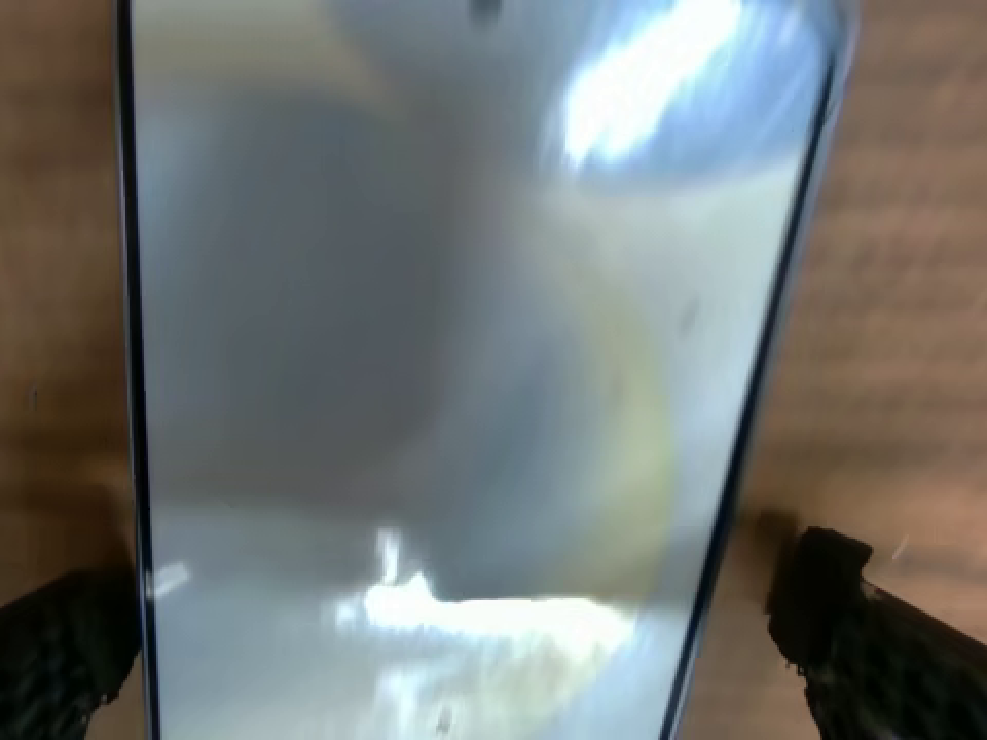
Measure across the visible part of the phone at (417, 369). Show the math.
Physical span ≈ 7.8 cm
Edges: (130, 369), (763, 369)
Span in the image = 763 - 130 = 633 px
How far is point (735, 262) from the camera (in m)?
0.08
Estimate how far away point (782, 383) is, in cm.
8.9
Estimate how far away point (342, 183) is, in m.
0.07
